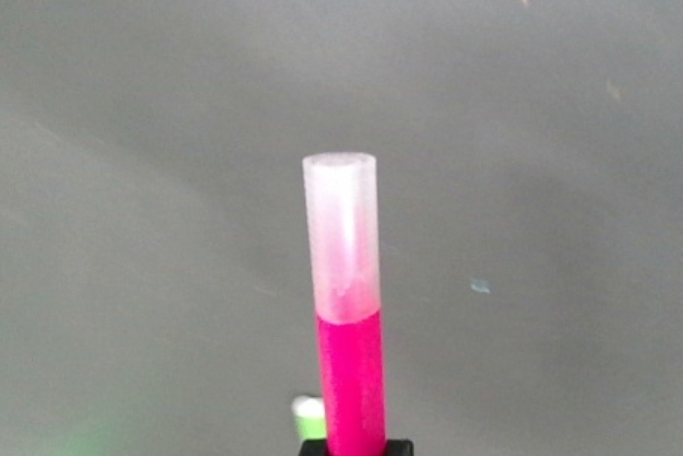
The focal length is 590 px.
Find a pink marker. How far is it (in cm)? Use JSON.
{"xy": [339, 178], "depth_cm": 11.3}
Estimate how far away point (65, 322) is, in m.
0.39
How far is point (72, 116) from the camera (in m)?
0.30
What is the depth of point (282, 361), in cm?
36.4
